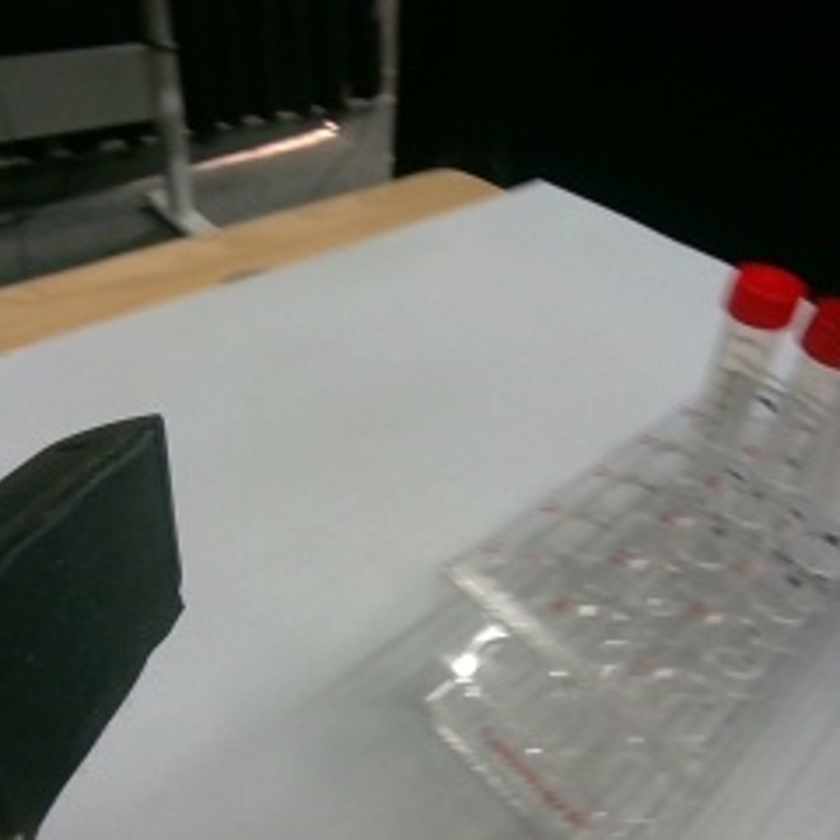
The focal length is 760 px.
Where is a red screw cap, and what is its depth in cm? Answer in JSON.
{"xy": [768, 288], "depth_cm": 21.5}
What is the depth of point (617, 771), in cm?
22.6
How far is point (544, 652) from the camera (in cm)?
17.9
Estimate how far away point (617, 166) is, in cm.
117.8
